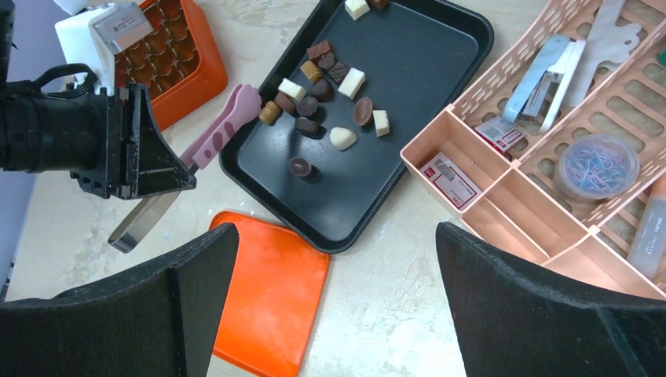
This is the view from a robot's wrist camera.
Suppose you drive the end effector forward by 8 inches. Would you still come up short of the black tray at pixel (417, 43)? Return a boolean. True
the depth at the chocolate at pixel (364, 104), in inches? 16.8 inches.
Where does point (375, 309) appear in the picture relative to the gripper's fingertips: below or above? Below.
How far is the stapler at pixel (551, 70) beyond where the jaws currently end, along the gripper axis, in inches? 9.6 inches.
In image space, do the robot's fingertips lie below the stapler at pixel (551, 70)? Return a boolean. True.
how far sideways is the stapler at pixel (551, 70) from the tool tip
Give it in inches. 8.9 inches to the right.
